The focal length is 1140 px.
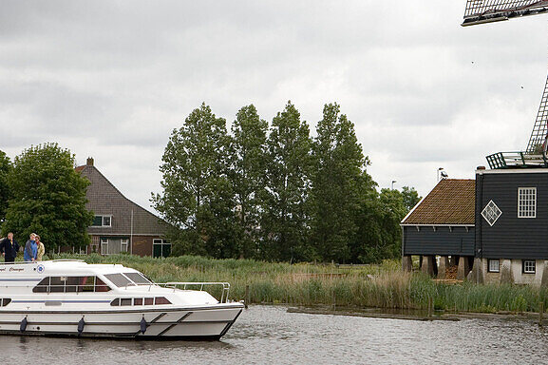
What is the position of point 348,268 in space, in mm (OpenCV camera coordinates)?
(4518, 5228, 69612)

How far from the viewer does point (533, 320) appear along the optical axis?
146 ft

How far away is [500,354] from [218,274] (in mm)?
27085

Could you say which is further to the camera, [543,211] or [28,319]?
[543,211]

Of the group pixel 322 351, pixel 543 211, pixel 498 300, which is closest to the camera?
pixel 322 351

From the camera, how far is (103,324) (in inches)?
1441

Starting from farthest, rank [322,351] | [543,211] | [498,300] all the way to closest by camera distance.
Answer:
[543,211], [498,300], [322,351]

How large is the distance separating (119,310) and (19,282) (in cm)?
384

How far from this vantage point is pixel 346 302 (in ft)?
163

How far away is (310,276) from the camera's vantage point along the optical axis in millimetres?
53956

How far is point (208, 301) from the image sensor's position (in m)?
37.2

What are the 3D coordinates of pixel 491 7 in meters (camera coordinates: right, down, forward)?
(11.69, -9.41, 60.67)

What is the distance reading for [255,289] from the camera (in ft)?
173

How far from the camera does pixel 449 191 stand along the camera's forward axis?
214 feet

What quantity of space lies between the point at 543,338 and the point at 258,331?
9.82 meters

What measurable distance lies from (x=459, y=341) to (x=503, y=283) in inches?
575

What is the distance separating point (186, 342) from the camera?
3676 cm

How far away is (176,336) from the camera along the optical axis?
3670 cm

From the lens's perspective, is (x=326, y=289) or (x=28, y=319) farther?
(x=326, y=289)

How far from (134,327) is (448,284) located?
18872 mm

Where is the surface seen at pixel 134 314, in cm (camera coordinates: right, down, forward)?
(-439, 413, 3627)

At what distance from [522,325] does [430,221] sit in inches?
834

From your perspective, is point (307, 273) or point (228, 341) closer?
point (228, 341)
